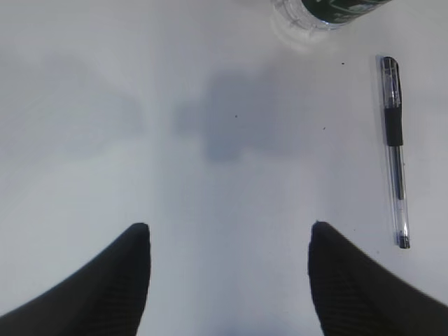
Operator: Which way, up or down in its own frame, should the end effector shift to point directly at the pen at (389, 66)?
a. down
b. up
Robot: b.
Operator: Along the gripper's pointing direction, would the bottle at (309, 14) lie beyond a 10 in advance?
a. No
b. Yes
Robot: a.
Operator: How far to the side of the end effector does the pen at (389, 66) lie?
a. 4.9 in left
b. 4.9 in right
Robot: b.
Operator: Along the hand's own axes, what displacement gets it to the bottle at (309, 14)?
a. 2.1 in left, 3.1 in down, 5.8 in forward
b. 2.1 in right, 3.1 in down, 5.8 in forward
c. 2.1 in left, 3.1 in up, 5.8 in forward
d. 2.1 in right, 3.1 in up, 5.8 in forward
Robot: d.
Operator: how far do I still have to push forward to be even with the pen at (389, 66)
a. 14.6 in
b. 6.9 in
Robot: b.
